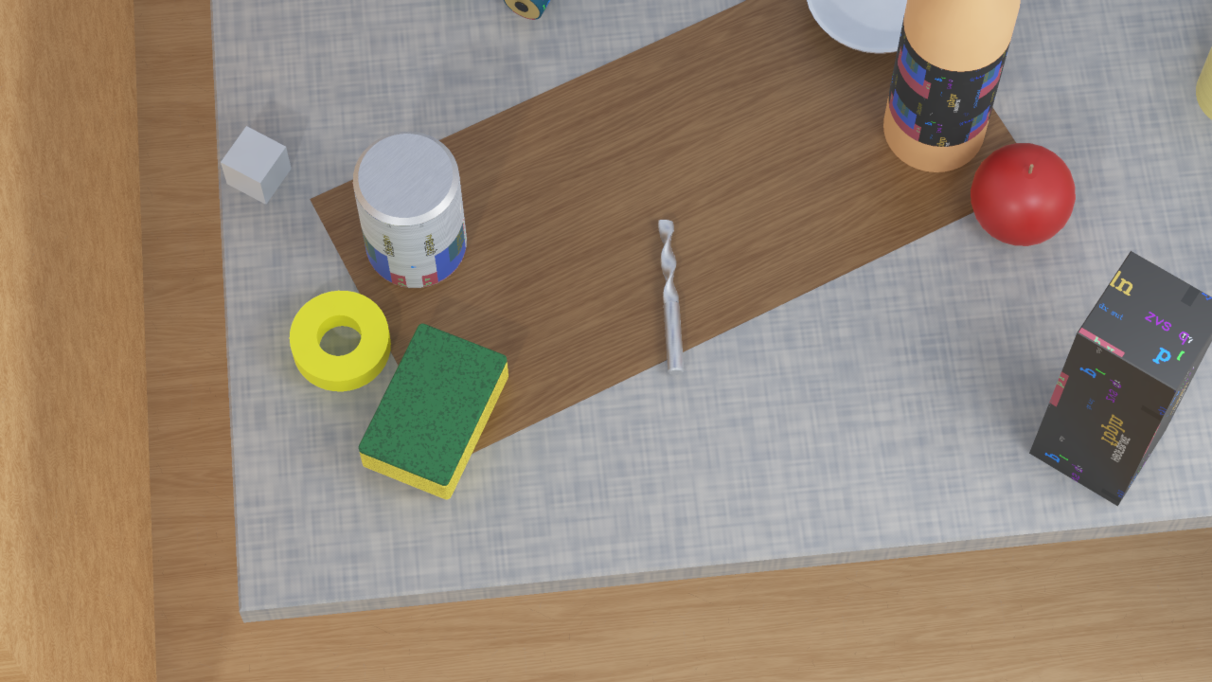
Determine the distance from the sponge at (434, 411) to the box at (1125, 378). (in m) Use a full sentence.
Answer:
The distance from the sponge at (434, 411) to the box at (1125, 378) is 0.48 metres.
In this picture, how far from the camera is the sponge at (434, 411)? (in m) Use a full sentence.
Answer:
The sponge at (434, 411) has a depth from the camera of 1.83 metres.
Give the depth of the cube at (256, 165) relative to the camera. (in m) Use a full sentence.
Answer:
The camera is separated from the cube at (256, 165) by 1.91 metres.
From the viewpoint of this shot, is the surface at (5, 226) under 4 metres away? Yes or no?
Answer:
Yes
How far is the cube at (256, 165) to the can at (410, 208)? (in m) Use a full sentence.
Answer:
The actual distance between the cube at (256, 165) and the can at (410, 208) is close to 0.16 metres.
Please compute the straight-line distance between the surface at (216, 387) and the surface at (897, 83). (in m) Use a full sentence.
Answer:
The direct distance between the surface at (216, 387) and the surface at (897, 83) works out to 0.98 metres.
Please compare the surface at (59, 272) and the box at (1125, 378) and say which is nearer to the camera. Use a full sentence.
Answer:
Of the box at (1125, 378) and the surface at (59, 272), the one nearer the lens is the box at (1125, 378).
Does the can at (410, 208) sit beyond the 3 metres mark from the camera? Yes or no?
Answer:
No
